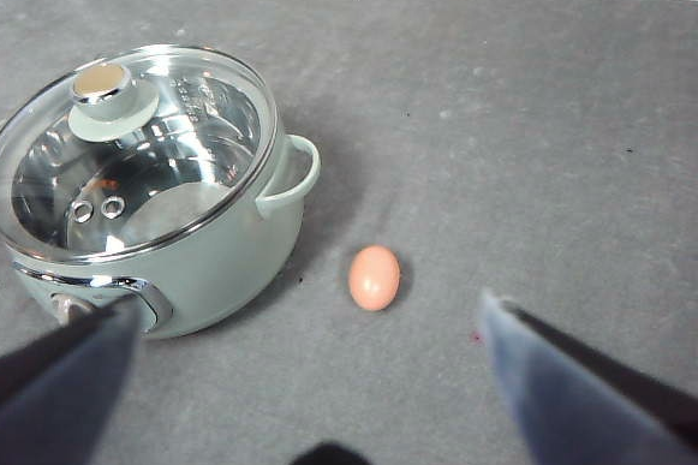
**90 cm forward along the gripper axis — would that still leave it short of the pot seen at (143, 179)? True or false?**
false

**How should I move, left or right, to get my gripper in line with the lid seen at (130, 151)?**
left

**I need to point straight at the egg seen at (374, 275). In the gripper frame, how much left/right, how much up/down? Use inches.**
right: 1.6 in, down: 5.6 in

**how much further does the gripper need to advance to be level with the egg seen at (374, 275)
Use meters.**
~0.282 m

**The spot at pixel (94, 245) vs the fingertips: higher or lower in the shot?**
higher

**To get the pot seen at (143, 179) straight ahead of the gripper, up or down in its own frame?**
down

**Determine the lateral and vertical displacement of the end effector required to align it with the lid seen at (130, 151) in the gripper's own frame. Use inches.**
left: 7.1 in, down: 2.7 in

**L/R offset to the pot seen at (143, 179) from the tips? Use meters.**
left: 0.174 m

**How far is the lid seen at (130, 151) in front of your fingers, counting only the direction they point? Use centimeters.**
~38.3 cm

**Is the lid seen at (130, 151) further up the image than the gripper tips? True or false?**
true

